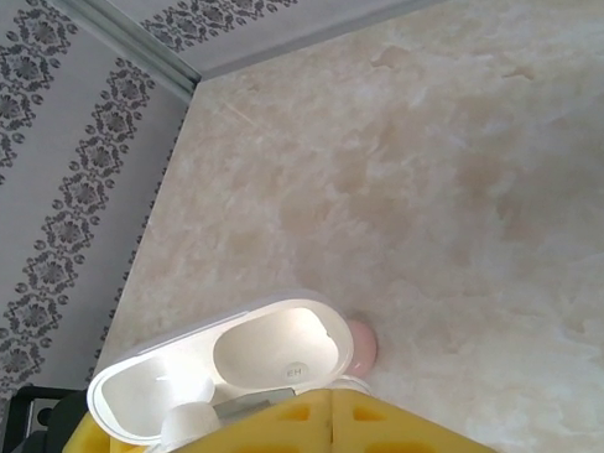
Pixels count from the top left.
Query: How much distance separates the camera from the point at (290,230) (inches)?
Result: Maybe 20.2 inches.
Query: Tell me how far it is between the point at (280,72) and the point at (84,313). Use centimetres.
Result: It's about 43.8 centimetres.
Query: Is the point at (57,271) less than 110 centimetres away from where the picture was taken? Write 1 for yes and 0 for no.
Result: 1
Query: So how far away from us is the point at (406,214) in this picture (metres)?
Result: I'd estimate 0.425 metres.
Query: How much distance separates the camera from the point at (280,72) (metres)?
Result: I'd say 0.643 metres.
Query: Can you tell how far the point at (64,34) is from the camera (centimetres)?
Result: That's 70.1 centimetres.
